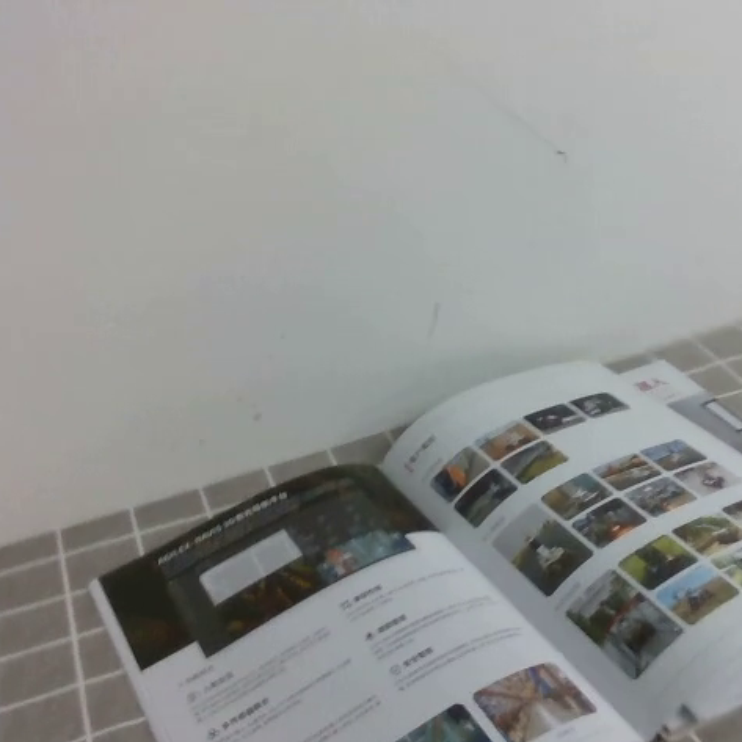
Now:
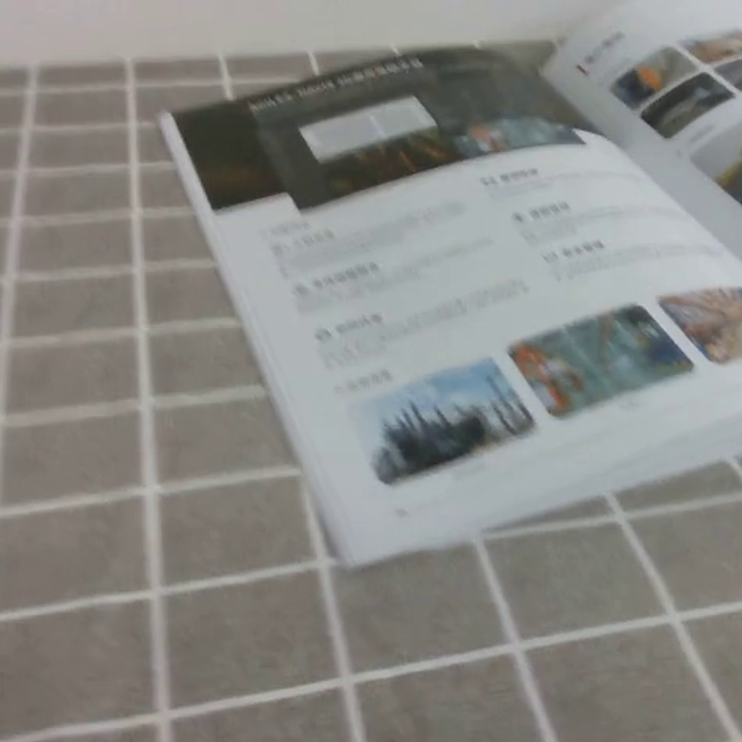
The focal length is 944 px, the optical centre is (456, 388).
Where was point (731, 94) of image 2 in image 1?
[515, 487]
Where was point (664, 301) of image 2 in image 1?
[477, 696]
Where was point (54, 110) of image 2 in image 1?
[5, 594]
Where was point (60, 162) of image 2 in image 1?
[16, 646]
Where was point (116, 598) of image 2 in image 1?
out of view
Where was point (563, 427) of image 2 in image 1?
out of view
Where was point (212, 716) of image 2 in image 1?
out of view
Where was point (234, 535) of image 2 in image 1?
out of view
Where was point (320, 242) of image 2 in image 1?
[224, 685]
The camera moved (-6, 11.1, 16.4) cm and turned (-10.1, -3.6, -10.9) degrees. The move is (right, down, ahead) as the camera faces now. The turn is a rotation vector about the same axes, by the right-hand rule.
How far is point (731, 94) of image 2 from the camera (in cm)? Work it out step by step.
In image 1: (515, 487)
Lens distortion: small
With the camera's turn undone = (515, 487) rotated by (10.1, 3.6, 10.9) degrees = (570, 336)
Disparity in y = 336 - 94 = 242 px
Pixels from centre = 336 - 388 = -52 px
Depth = (focal length * move down - pixels from centre * move ahead) / disparity = (944 * 11.1 - (-52) * 16.4) / 242 = (10478.4 - (-852.8)) / 242 = 11331.2 / 242 = 46.8 cm
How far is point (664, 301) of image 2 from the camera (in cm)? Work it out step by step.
In image 1: (477, 696)
Lens distortion: small
With the camera's turn undone = (477, 696) rotated by (10.1, 3.6, 10.9) degrees = (493, 525)
Disparity in y = 525 - 301 = 224 px
Pixels from centre = 525 - 388 = 137 px
Depth = (focal length * move down - pixels from centre * move ahead) / disparity = (944 * 11.1 - 137 * 16.4) / 224 = (10478.4 - 2246.8) / 224 = 8231.6 / 224 = 36.7 cm
